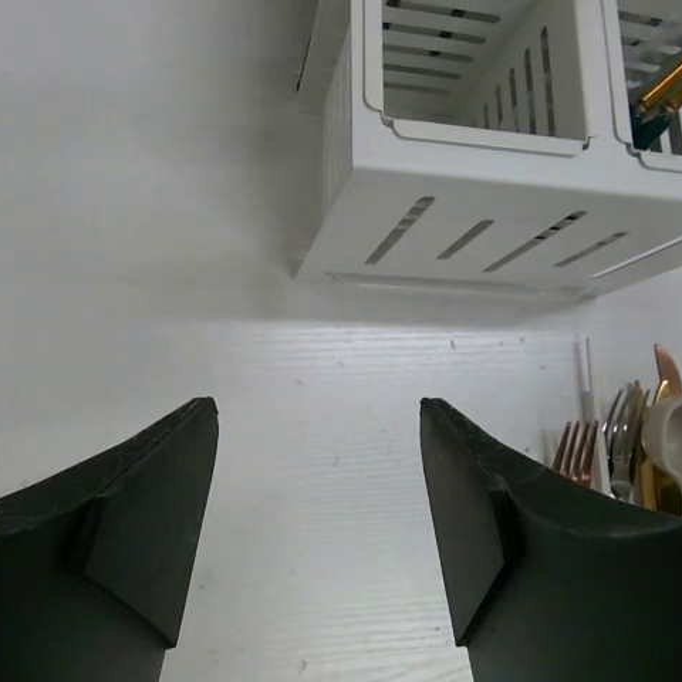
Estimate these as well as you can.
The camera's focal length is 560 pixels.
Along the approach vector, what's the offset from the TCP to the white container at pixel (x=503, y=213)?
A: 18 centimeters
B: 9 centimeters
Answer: B
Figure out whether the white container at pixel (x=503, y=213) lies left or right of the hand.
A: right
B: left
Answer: A
